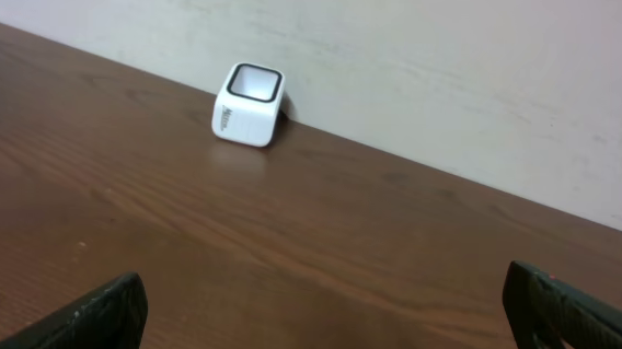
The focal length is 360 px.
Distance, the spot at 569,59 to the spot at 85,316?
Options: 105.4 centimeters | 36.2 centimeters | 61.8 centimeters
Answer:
61.8 centimeters
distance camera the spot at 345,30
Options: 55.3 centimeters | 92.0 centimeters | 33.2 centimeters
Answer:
55.3 centimeters
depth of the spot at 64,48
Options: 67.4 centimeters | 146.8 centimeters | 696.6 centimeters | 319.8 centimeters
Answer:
67.4 centimeters
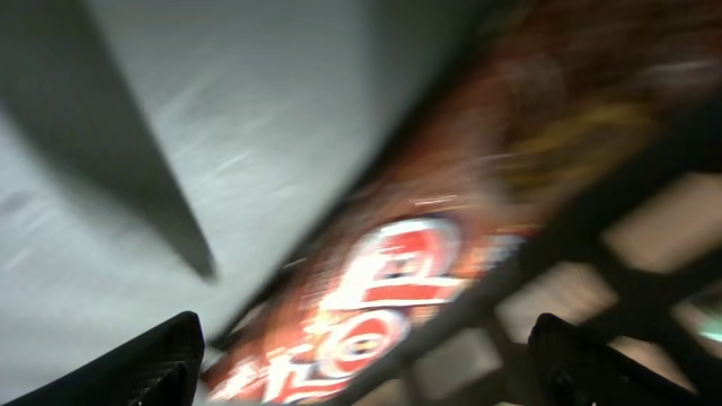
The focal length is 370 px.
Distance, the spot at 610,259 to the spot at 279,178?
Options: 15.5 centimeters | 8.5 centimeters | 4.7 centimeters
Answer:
8.5 centimeters
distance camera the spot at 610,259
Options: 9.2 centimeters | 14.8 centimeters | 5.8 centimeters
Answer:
9.2 centimeters
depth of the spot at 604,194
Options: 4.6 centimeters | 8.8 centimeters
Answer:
8.8 centimeters
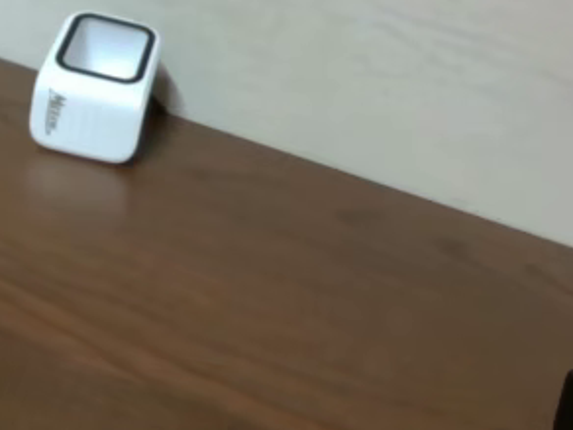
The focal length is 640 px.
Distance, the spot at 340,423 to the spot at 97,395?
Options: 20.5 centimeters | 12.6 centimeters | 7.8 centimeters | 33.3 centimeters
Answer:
12.6 centimeters
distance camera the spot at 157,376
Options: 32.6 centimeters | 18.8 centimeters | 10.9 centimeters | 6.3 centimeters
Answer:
32.6 centimeters
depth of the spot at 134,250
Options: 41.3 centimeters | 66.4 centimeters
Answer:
41.3 centimeters
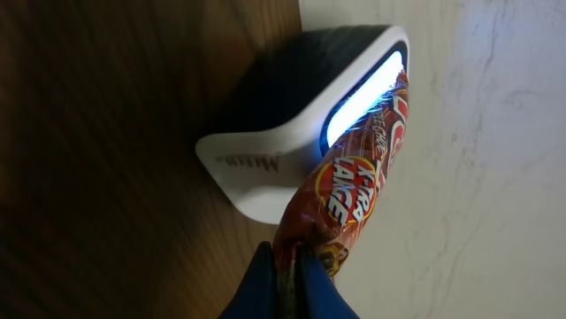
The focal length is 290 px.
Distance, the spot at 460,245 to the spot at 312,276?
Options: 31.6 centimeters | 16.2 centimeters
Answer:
31.6 centimeters
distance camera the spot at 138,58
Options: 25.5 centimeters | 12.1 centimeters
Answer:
12.1 centimeters
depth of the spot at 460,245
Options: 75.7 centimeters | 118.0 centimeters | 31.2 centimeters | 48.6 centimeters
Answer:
31.2 centimeters
